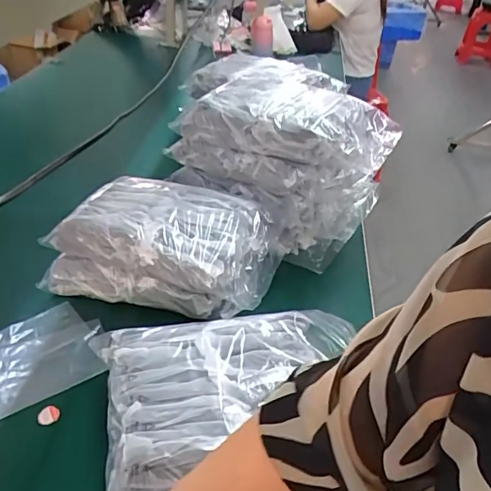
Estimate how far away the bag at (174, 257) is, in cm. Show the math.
Edge pixels: (39, 239), (272, 278)
True size: about 36.8 cm
Size in pixels = sqrt((272 - 39)^2 + (278 - 239)^2) = 236 px
Focal length: about 480 px
Distance from the camera = focal length * true size / size in pixels = 480 * 36.8 / 236 = 74.8 cm
